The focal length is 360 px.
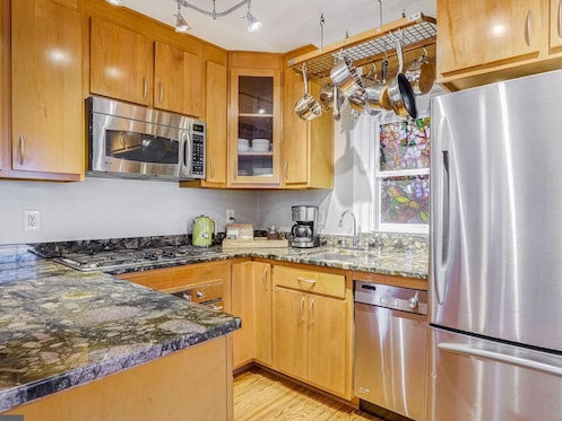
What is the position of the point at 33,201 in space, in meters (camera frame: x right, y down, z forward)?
(-1.39, -0.05, 2.15)

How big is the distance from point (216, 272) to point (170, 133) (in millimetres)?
936

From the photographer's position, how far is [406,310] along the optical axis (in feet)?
5.73

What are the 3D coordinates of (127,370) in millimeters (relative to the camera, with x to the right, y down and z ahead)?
(-317, 334, 787)

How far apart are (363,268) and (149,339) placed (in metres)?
1.26

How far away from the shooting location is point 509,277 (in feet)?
3.98

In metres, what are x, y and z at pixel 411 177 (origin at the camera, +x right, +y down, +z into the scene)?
(0.88, -0.22, 2.37)

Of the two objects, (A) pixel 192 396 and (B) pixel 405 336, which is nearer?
(A) pixel 192 396

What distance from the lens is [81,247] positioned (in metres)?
2.31

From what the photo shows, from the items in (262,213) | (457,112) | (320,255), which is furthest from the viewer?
(262,213)

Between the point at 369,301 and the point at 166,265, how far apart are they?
1123 mm

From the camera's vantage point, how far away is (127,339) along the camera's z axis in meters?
0.82

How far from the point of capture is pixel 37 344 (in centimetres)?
82

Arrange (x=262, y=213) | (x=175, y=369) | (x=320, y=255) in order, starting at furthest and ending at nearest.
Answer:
1. (x=262, y=213)
2. (x=320, y=255)
3. (x=175, y=369)

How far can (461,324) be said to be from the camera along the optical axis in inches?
52.9

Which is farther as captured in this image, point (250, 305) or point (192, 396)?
point (250, 305)

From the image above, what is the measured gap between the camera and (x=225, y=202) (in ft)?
10.1

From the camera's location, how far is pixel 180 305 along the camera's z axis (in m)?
1.09

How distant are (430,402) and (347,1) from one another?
1.97 meters

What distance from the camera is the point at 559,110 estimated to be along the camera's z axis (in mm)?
1108

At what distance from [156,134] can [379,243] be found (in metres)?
1.62

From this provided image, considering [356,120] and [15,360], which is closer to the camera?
[15,360]

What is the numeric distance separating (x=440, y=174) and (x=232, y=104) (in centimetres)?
174
